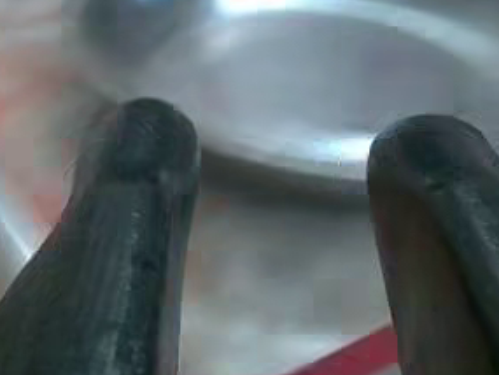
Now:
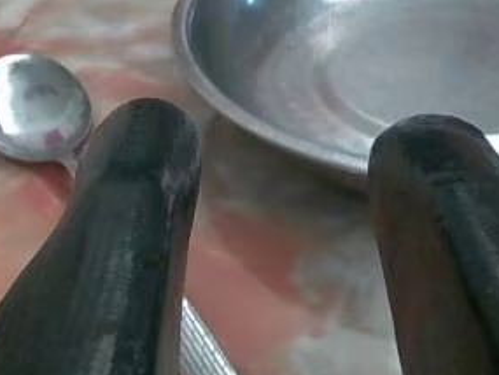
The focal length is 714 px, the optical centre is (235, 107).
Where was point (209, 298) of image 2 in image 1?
hidden
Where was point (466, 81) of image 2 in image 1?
[345, 93]
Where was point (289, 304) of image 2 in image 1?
hidden
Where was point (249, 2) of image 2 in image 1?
out of view
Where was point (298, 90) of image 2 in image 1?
[185, 82]
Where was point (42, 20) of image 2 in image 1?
out of view
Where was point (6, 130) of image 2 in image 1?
out of view
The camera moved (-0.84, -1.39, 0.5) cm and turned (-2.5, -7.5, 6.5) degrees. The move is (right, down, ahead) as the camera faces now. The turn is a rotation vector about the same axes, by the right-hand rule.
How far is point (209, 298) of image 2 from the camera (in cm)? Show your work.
In image 1: hidden, so can't triangulate
Estimated depth ≈ 19.0 cm
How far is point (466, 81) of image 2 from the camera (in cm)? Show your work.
In image 1: (345, 93)
Lens distortion: small
Corrected for the turn = (345, 93) rotated by (2.5, 7.5, -6.5) degrees = (439, 43)
Shift in y = 43 − 81 = -38 px
Pixels from centre = 43 − 107 = -64 px
Depth = (focal length × move down − pixels from centre × move ahead) / shift = (714 × (-1.39) − (-64) × 0.5) / (-38) = (-992.46 − (-32)) / (-38) = -960.46 / (-38) = 25.3 cm
